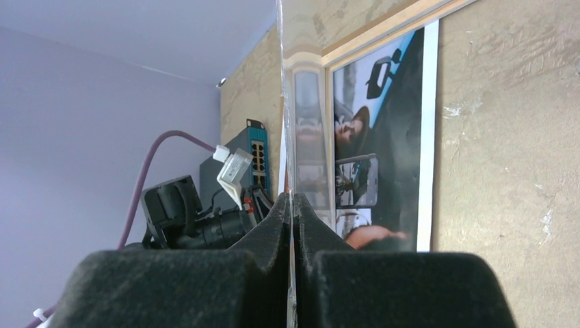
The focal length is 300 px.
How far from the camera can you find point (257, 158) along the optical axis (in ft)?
1.949

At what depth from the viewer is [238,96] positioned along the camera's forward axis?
0.756 metres

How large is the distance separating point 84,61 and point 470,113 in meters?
0.829

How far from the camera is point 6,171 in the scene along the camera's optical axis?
59.1 centimetres

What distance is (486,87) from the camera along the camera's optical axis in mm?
285

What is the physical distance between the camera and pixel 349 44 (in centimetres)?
43.4

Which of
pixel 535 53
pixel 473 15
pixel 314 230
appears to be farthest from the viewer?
pixel 473 15

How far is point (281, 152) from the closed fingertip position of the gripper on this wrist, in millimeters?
421

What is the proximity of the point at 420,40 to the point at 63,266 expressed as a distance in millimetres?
766

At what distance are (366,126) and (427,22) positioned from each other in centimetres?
13.8

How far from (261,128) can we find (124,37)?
399 mm

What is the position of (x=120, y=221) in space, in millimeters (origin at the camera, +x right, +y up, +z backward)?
(-408, -123, -687)

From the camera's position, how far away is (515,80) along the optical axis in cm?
26.6

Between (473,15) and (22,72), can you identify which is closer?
(473,15)

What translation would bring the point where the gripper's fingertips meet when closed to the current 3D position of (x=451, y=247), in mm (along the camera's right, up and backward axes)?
(159, -64, -148)

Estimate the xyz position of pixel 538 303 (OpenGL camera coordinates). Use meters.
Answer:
(0.197, -0.109, -0.238)

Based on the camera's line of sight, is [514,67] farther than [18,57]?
No

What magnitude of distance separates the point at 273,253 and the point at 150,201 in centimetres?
33.8

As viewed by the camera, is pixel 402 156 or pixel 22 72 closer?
pixel 402 156

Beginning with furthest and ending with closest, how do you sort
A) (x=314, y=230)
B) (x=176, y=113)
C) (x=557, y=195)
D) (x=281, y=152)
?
(x=176, y=113) → (x=281, y=152) → (x=557, y=195) → (x=314, y=230)

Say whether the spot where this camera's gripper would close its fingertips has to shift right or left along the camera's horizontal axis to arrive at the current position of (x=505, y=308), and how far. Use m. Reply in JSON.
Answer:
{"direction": "right", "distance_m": 0.024}

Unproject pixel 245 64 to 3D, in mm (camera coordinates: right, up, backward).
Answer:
(-124, 260, -737)

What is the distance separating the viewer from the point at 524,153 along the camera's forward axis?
25.6 centimetres

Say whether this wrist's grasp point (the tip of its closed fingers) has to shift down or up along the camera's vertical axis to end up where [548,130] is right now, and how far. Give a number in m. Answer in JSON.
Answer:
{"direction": "up", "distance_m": 0.047}

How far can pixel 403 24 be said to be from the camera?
0.362m

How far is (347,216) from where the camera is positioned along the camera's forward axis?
0.410m

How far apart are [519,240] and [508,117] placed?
110 millimetres
